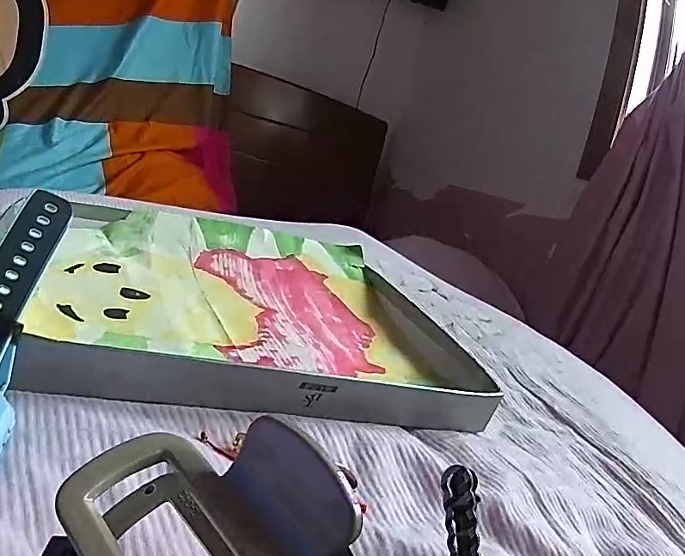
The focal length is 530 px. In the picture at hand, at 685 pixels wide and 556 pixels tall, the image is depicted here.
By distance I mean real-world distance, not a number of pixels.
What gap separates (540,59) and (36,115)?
1.389 meters

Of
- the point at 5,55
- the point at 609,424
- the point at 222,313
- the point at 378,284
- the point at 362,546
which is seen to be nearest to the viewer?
the point at 362,546

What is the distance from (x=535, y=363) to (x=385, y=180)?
59.76 inches

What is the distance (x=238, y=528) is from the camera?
3.73 inches

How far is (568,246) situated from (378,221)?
33.80 inches

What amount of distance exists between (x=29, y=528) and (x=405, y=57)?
203.4cm

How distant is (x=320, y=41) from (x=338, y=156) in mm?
424

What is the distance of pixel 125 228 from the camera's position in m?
0.429

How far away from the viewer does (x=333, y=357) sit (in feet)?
1.224

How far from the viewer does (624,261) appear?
1058mm

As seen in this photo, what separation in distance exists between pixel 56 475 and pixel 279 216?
1.649 m

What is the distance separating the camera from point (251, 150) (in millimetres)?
1691

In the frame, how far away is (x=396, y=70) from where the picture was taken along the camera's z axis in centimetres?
189.9

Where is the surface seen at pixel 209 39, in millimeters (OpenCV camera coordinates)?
(-342, -736, 1455)

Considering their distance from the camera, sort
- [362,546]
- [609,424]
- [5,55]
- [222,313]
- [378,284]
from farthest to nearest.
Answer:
1. [5,55]
2. [378,284]
3. [609,424]
4. [222,313]
5. [362,546]

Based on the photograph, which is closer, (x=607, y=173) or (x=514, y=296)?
(x=607, y=173)

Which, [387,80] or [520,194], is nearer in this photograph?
[520,194]

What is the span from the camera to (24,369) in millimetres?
202

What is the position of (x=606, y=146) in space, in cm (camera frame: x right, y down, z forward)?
(67.0, -36.0, 118.4)

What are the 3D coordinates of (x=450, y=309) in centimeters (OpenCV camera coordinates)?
(12.0, 3.0, 57.9)

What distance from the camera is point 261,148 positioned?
5.597ft

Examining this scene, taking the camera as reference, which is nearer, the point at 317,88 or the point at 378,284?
the point at 378,284

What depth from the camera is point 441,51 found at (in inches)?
72.20
